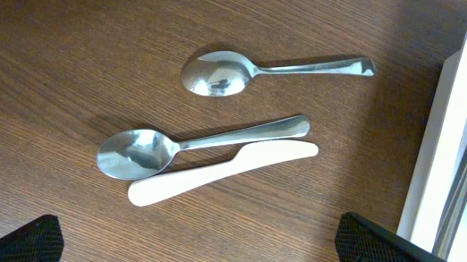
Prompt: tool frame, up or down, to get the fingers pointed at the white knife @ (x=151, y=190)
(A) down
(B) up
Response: A

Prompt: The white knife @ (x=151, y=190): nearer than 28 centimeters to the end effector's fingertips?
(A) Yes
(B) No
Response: A

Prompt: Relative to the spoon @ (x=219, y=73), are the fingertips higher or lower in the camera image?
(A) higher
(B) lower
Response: B

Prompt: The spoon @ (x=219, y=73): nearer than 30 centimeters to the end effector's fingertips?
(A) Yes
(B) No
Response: A

